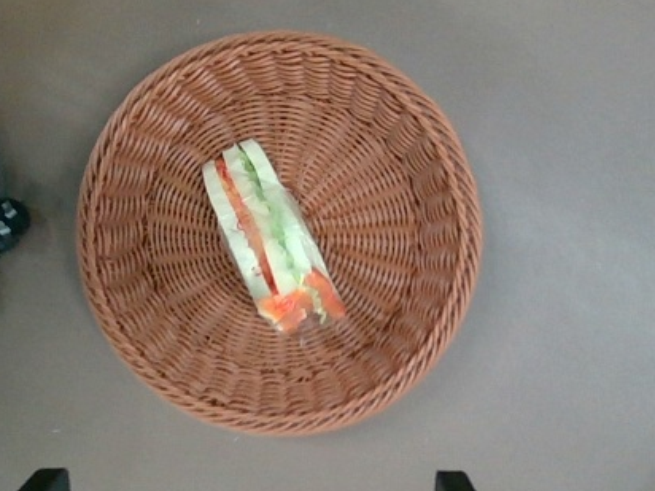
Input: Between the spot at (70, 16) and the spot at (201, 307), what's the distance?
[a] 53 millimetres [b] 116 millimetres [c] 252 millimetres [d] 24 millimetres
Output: c
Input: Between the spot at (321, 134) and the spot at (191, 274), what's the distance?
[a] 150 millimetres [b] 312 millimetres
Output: a
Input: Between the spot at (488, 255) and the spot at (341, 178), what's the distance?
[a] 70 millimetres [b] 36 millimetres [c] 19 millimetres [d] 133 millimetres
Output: d
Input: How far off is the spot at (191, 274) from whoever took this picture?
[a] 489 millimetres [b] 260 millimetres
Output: a
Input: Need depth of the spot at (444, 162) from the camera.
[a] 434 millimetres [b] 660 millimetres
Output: a
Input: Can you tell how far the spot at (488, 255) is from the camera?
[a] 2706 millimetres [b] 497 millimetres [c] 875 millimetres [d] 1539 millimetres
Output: b
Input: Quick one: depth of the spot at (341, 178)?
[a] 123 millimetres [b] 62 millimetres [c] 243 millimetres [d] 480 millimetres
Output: d
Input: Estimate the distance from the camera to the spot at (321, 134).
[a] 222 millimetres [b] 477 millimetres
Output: b
